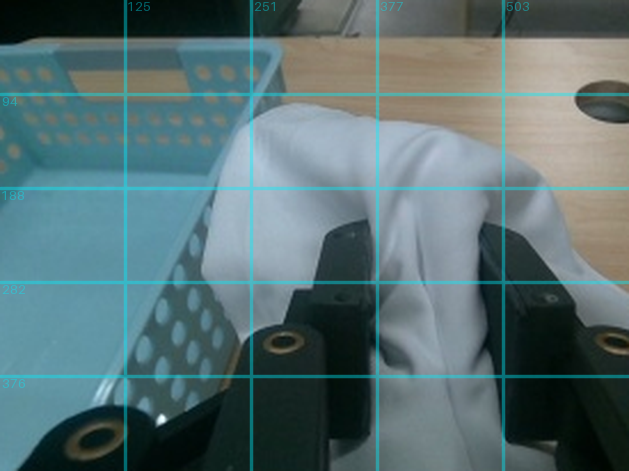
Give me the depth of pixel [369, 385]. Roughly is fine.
8 cm
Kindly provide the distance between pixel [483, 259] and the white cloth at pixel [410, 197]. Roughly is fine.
2 cm
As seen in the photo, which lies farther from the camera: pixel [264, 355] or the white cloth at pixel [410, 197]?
the white cloth at pixel [410, 197]
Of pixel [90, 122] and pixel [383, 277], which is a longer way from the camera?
pixel [90, 122]
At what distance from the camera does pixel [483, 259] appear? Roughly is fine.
9 cm
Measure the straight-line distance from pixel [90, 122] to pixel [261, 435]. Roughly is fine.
33 cm
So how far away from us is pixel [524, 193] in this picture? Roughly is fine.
11 cm
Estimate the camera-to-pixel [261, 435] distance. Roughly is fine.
5 cm
